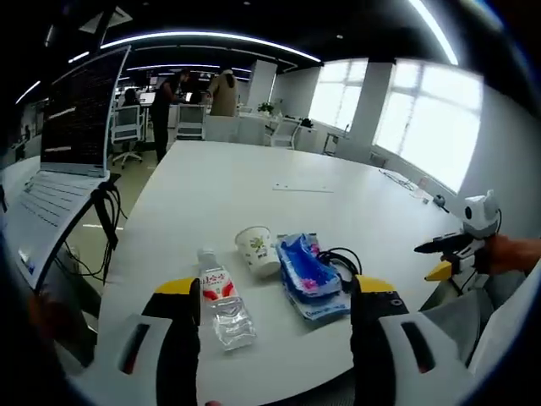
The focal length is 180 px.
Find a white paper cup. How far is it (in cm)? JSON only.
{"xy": [254, 241], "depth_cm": 31.3}
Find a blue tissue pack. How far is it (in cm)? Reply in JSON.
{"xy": [313, 285], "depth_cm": 27.9}
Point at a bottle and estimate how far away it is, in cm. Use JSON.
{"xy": [232, 321], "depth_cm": 19.6}
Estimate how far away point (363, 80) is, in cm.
270.2
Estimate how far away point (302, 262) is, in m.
0.327
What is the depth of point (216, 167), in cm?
70.7
